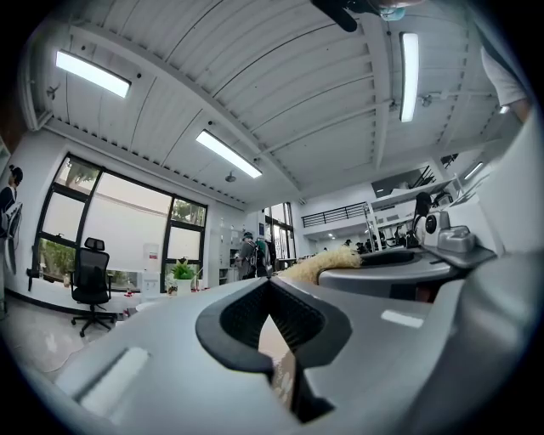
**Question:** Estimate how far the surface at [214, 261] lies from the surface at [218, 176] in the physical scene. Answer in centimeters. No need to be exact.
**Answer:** about 205 centimeters

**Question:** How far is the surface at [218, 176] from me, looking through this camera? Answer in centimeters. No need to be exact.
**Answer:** about 291 centimeters

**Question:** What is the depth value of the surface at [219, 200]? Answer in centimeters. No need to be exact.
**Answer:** about 362 centimeters

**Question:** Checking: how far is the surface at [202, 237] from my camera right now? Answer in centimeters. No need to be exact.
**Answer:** about 327 centimeters

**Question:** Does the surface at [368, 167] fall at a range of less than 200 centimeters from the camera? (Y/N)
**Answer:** N

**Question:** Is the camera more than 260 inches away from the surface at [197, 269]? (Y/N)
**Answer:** N

